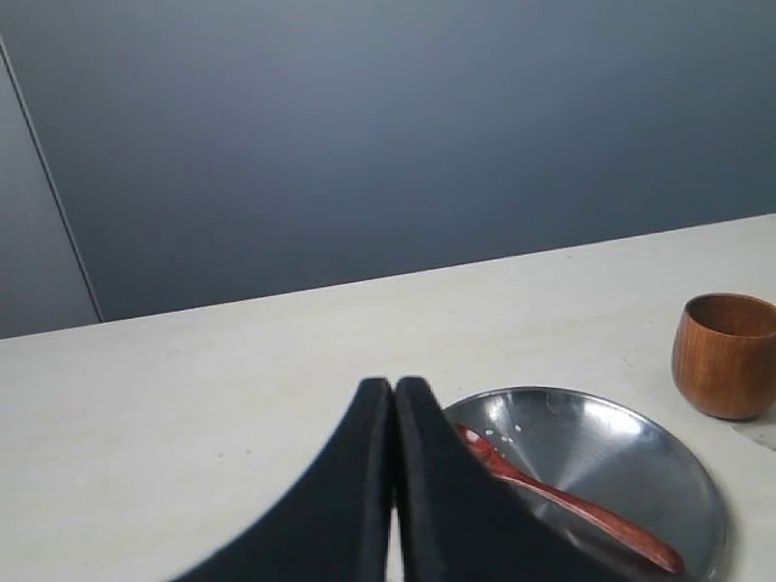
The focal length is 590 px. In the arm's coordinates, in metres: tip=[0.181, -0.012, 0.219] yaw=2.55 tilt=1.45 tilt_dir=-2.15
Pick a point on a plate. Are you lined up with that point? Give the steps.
Plate: pixel (606, 443)
Where the gripper would land if lowered vertically: below the picture
Offset right in the picture ≈ 0.143 m
Offset up in the picture ≈ 0.234 m
Picture right, in the arm's axes = (cos(yaw), sin(yaw)) = (cos(2.55), sin(2.55)) = (-0.830, 0.558)
Picture up, in the arm's axes = (-sin(yaw), cos(yaw)) = (-0.558, -0.830)
Move = offset right × picture right + offset up × picture up = 0.143 × (-0.830, 0.558) + 0.234 × (-0.558, -0.830) = (-0.249, -0.114) m
Target = tip + move = (0.181, -0.012) + (-0.249, -0.114) = (-0.068, -0.126) m
Distance to move = √((-0.249)² + (-0.114)²) = 0.274 m
Lined up (within 0.02 m)? 0.274 ≥ 0.02, so no
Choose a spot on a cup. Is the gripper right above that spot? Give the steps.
Cup: pixel (726, 357)
Where the gripper would land if lowered vertically: below the picture
Offset right in the picture ≈ 0.224 m
Offset up in the picture ≈ 0.253 m
Picture right, in the arm's axes = (cos(yaw), sin(yaw)) = (cos(2.55), sin(2.55)) = (-0.830, 0.558)
Picture up, in the arm's axes = (-sin(yaw), cos(yaw)) = (-0.558, -0.830)
Move = offset right × picture right + offset up × picture up = 0.224 × (-0.830, 0.558) + 0.253 × (-0.558, -0.830) = (-0.327, -0.085) m
Target = tip + move = (0.181, -0.012) + (-0.327, -0.085) = (-0.146, -0.097) m
Distance to move = √((-0.327)² + (-0.085)²) = 0.338 m
Lined up (within 0.02 m)? 0.338 ≥ 0.02, so no
